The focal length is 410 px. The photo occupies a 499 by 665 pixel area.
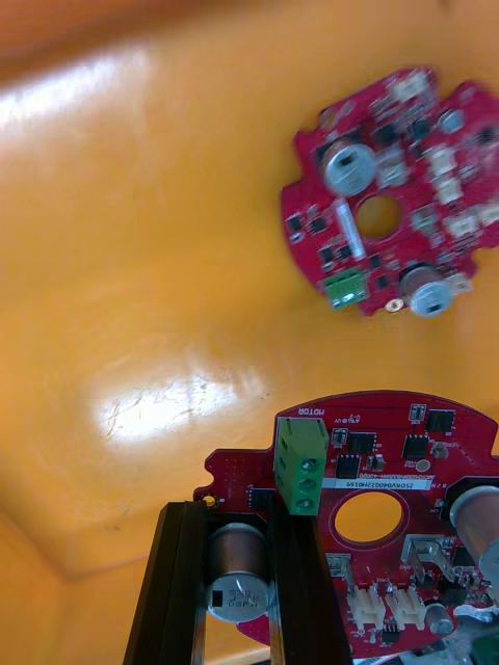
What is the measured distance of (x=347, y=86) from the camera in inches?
5.67

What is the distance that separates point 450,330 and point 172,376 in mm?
140

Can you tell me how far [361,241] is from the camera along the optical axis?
167mm

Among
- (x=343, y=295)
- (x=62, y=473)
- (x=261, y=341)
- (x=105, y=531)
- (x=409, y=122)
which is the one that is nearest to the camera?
(x=409, y=122)

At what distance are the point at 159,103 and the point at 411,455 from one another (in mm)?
136

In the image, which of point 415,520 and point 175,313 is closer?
point 415,520

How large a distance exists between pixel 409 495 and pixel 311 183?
0.363ft

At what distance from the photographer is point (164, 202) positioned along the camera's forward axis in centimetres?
15.7

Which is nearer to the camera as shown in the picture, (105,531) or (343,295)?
(343,295)

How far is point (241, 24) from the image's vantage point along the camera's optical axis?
0.432 ft

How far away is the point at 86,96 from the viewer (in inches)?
5.40

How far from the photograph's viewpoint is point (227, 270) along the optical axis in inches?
6.85

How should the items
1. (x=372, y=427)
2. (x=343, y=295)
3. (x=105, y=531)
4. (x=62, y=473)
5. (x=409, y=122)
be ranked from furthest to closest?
(x=105, y=531), (x=62, y=473), (x=343, y=295), (x=409, y=122), (x=372, y=427)

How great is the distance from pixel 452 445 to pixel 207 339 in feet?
0.372

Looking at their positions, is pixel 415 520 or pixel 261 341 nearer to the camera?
pixel 415 520

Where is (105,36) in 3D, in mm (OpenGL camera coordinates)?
(-43, 92, -130)

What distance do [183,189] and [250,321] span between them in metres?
0.065

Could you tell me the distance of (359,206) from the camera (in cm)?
16.0

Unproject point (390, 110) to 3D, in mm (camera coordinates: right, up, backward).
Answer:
(52, 73, -140)

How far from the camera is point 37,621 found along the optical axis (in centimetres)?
23.6

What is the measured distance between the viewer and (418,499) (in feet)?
0.355

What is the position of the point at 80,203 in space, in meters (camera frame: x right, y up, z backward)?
(-0.060, 0.045, -0.154)

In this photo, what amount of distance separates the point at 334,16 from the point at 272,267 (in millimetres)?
90
